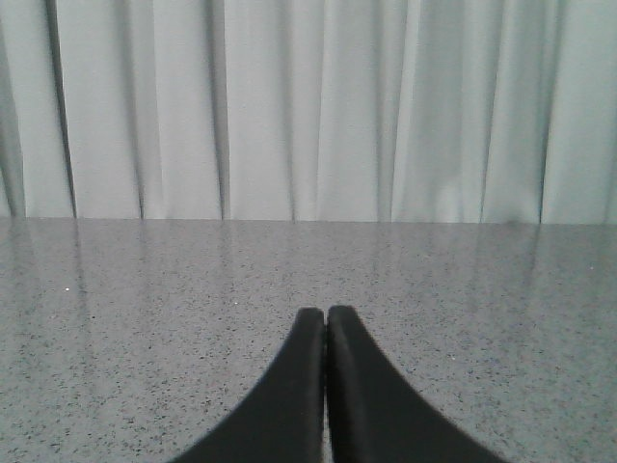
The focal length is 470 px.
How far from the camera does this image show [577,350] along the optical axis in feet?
1.274

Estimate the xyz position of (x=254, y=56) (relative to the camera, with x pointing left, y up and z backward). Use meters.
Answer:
(0.064, 0.232, -0.716)

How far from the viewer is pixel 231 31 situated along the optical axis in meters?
0.706

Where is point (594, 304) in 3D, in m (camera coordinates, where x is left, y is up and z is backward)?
(-0.290, -0.091, -0.471)

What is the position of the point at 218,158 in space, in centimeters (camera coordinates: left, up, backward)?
(12.6, 8.4, -75.9)

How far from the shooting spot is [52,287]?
1.683ft

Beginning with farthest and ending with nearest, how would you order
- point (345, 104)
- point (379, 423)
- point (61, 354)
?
point (345, 104) → point (61, 354) → point (379, 423)

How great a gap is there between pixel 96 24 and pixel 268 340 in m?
0.575

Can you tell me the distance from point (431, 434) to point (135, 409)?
296 mm

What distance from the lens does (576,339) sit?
0.406m

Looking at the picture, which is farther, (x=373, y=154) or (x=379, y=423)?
(x=373, y=154)

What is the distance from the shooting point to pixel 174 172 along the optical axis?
29.89 inches

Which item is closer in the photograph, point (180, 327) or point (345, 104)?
point (180, 327)

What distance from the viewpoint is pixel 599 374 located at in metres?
0.354

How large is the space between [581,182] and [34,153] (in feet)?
2.829

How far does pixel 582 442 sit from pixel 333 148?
523 mm

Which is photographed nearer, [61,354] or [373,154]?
[61,354]

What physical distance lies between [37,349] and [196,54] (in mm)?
484

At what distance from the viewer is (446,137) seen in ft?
2.461

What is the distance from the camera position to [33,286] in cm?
51.3

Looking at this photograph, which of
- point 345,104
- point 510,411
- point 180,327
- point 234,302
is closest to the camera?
point 510,411

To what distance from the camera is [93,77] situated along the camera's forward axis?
0.735 metres

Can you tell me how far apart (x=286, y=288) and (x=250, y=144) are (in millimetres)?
311
